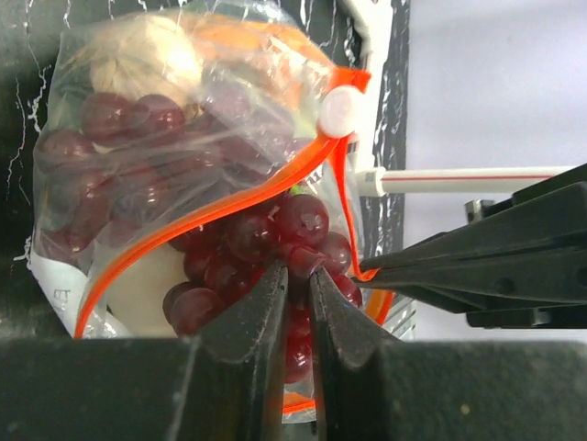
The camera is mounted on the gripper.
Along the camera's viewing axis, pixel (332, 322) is 3.5 in out.
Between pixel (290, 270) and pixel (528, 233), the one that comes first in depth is pixel (290, 270).
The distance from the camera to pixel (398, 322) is 27.0 in.
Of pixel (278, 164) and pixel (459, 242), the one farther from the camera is pixel (459, 242).
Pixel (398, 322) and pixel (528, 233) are 21.4 in apart.
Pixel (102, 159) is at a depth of 6.0 in.
